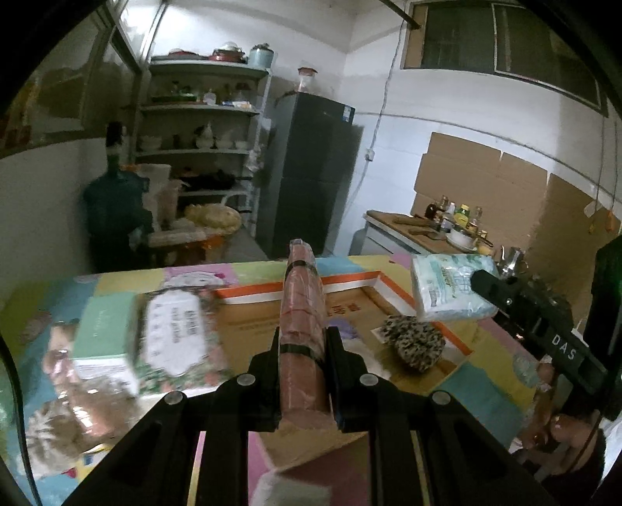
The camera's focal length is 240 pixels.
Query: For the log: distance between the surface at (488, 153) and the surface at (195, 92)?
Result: Straight line: 225cm.
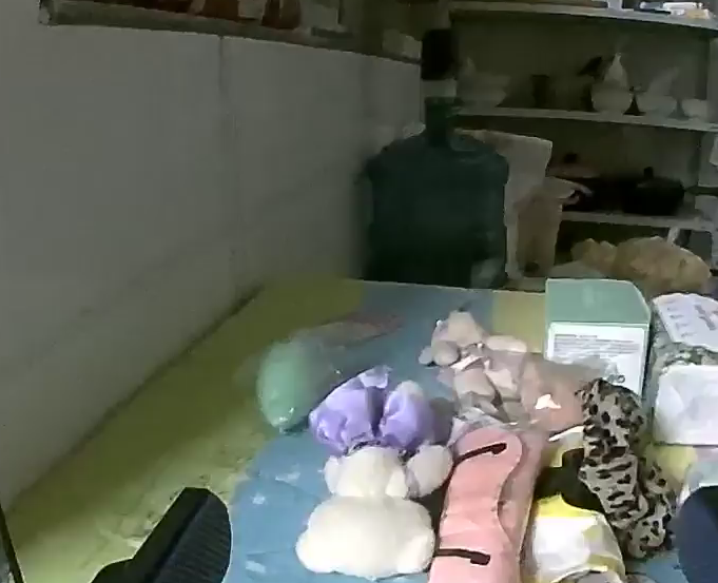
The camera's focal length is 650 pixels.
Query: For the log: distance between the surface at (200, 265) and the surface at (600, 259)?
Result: Straight line: 125cm.
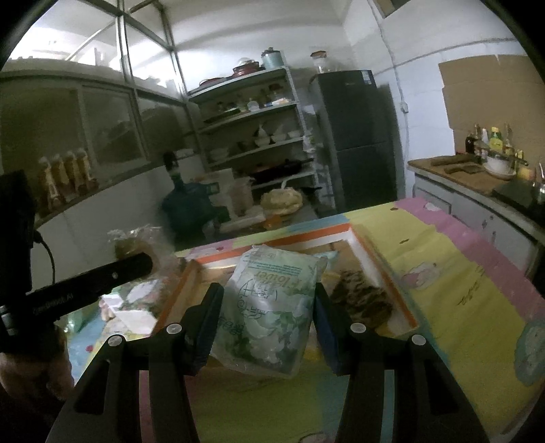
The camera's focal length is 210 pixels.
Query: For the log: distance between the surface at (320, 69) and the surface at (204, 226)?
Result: Straight line: 191cm.
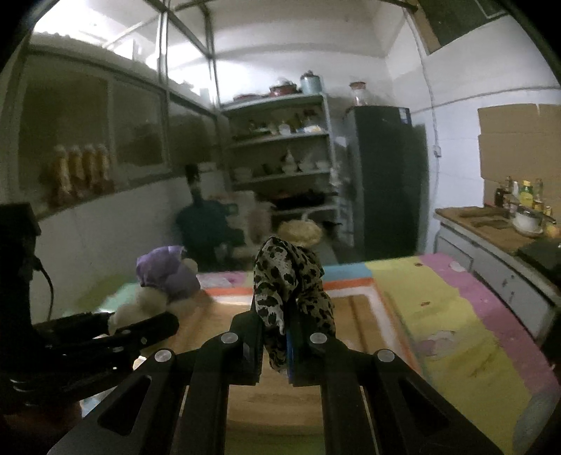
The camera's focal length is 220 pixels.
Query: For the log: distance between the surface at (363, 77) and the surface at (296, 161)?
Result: Straight line: 134cm.
